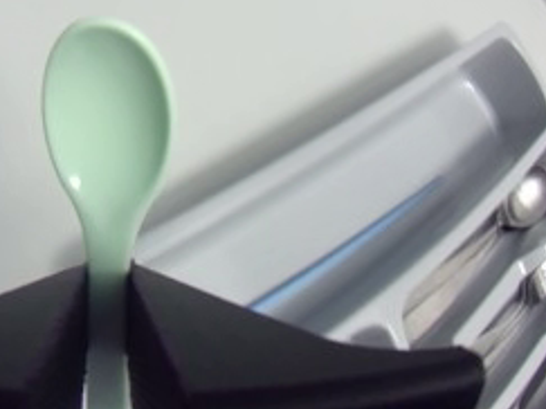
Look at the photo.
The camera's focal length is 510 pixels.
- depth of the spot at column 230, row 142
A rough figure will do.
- 29cm.
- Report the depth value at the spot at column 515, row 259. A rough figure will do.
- 34cm.
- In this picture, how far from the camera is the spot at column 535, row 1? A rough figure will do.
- 52cm.
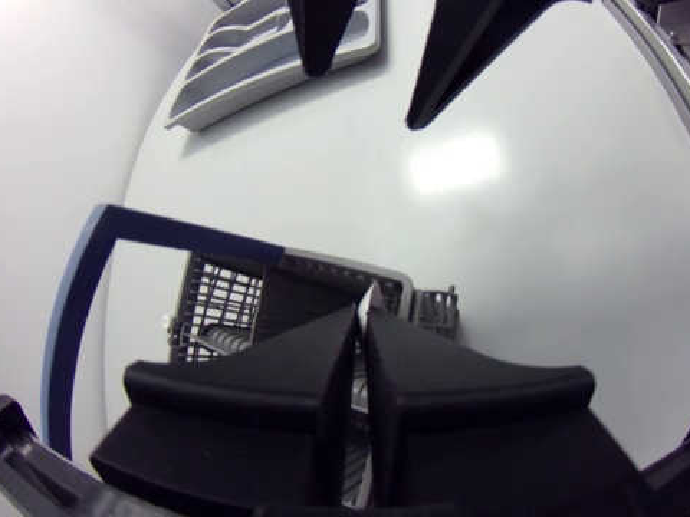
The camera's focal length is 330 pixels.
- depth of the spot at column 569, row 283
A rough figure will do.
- 18cm.
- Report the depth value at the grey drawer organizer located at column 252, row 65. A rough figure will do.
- 40cm.
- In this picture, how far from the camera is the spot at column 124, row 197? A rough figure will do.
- 61cm.
